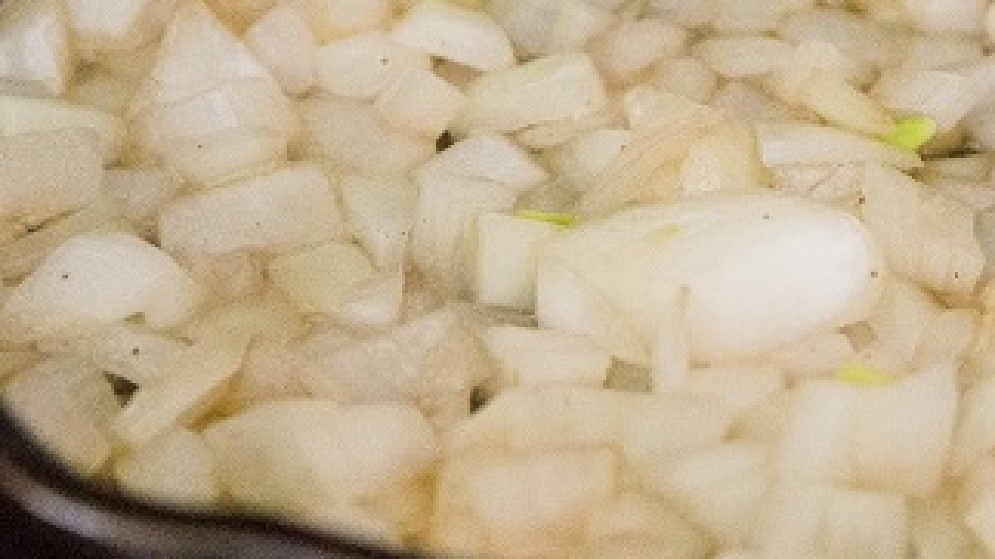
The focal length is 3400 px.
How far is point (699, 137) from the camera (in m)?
0.40
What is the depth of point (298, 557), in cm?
30.2
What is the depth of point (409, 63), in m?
0.43
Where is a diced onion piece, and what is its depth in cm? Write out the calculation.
Position in the image: (709, 273)
Edges: (536, 285), (882, 264)
Size in the image = sqrt((882 - 536)^2 + (285 - 264)^2) = 347 px
Real size: about 3.9 cm
Distance = focal length * real size / size in the image = 3400 * 3.9 / 347 = 38.2 cm
